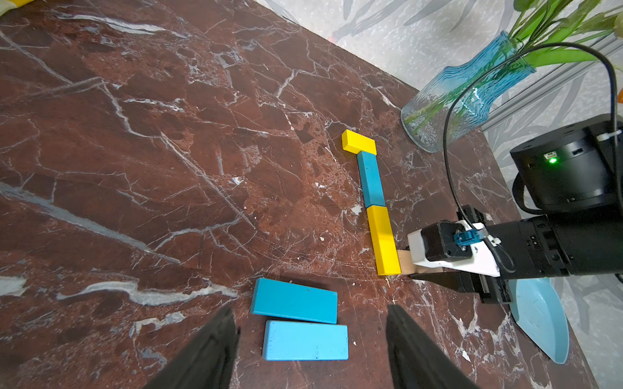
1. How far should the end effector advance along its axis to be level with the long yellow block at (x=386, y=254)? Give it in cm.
The long yellow block at (x=386, y=254): 16.7 cm.
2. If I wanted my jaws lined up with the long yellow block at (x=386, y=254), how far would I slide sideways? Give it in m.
0.104 m to the right.
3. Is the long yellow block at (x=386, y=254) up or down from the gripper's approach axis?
The gripper should go down.
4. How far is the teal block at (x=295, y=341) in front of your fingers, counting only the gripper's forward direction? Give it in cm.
6.2 cm.
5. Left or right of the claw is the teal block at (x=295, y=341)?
For the teal block at (x=295, y=341), it's left.
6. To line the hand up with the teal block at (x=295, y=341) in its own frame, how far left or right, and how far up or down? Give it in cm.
Move 1.3 cm to the left and 12.0 cm down.
